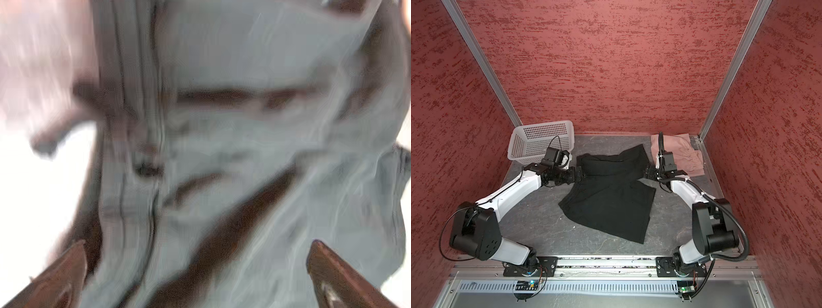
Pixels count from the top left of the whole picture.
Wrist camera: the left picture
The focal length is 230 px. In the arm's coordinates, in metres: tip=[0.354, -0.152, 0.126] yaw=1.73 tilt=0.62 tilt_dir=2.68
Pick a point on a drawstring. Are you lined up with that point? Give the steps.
Drawstring: pixel (48, 140)
Spot straight below the gripper: (149, 196)
Error right in the picture ≈ -0.073 m
Error up in the picture ≈ 0.042 m
Picture right, in the arm's axes = (cos(yaw), sin(yaw)) = (cos(1.73), sin(1.73)) = (-0.159, 0.987)
Picture up, in the arm's axes = (-sin(yaw), cos(yaw)) = (-0.987, -0.159)
Move = error right × picture right + error up × picture up = -0.073 × (-0.159, 0.987) + 0.042 × (-0.987, -0.159) = (-0.030, -0.079) m
Goal = tip + move = (0.354, -0.152) + (-0.030, -0.079) = (0.324, -0.231) m
Length of the move = √((-0.030)² + (-0.079)²) = 0.085 m
Lined up (within 0.02 m)? 0.085 ≥ 0.02, so no
